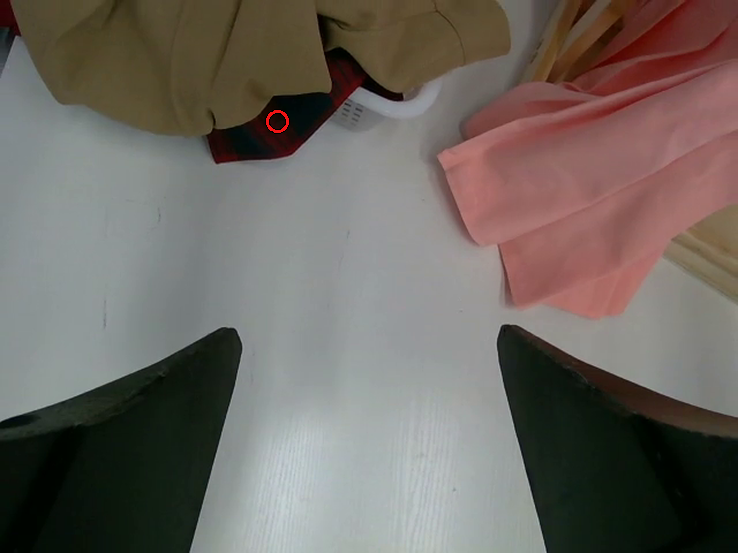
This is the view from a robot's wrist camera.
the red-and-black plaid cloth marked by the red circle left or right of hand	left
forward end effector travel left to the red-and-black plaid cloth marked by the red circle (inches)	9
